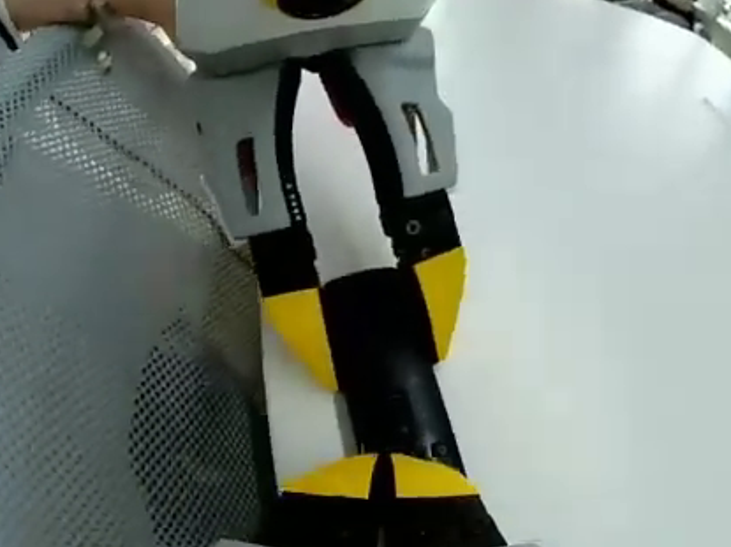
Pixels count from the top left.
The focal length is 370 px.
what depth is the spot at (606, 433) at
133 mm.
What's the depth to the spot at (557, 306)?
169 mm.
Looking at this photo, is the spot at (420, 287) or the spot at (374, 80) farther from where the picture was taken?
The spot at (420, 287).
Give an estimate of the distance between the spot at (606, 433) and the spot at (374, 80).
177 mm.
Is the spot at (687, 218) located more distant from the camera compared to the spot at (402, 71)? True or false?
True.
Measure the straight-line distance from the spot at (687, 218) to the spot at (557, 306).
156 mm.
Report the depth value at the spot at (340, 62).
113 mm.
